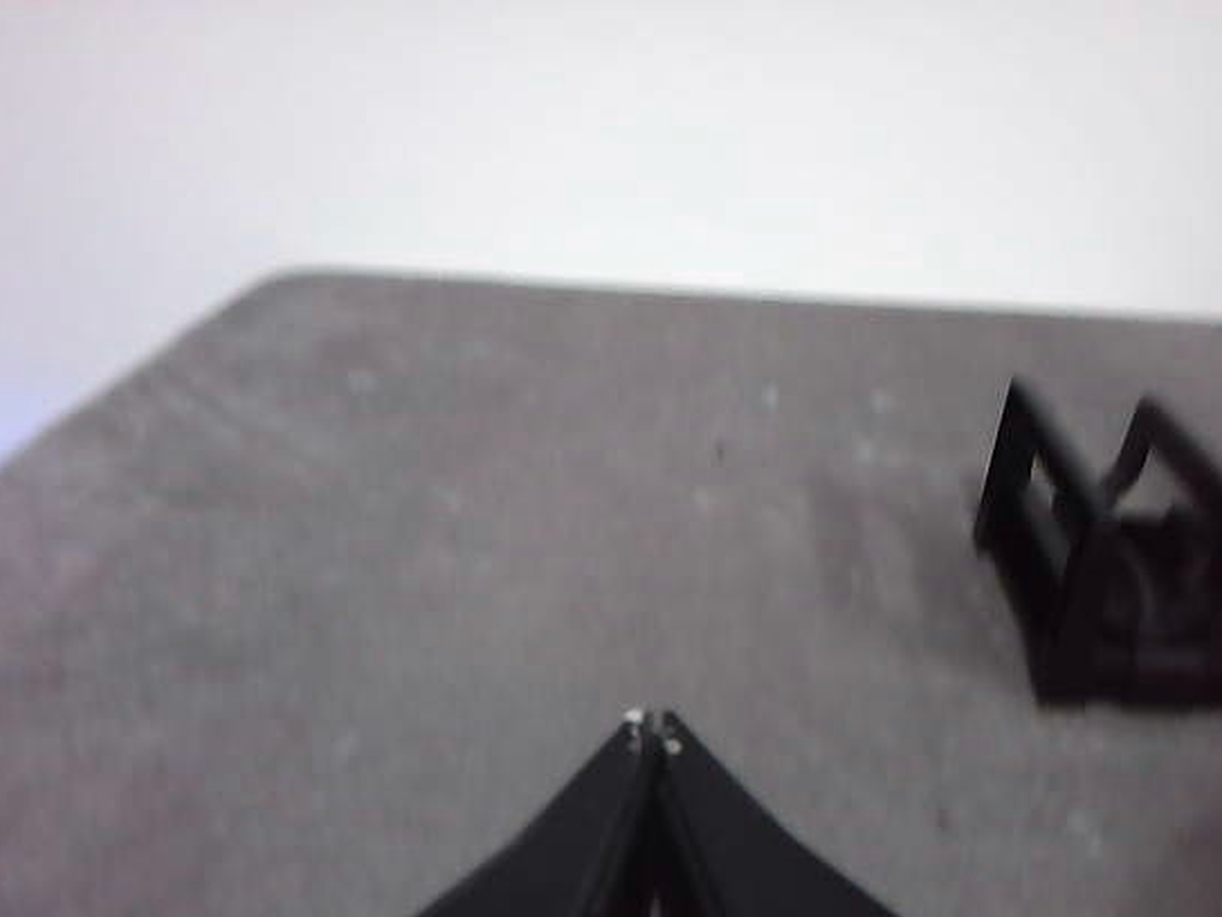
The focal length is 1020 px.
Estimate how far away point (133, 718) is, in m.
0.337
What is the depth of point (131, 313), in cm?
80.5
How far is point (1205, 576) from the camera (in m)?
0.357
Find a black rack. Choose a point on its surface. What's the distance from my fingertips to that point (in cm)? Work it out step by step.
Where the fingertips would meet: at (652, 746), depth ≈ 13.3 cm
Black rack: at (1207, 601), depth ≈ 35.5 cm
Ahead = object depth - fingertip depth = 35.5 - 13.3 = 22.2 cm
Right of the fingertips ≈ 19.2 cm
Down from the fingertips ≈ -0.6 cm
Total distance = sqrt(ahead^2 + right^2 + down^2) = sqrt(22.2^2 + 19.2^2 + (-0.6)^2) = 29.4 cm
